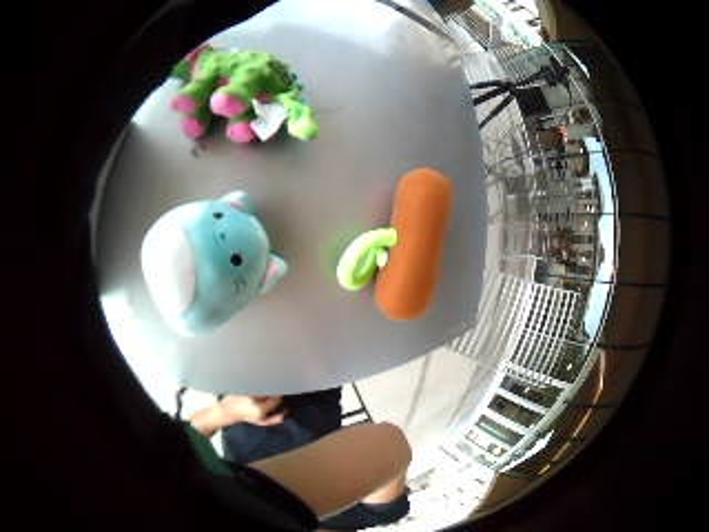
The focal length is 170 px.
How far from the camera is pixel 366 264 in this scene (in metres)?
0.218
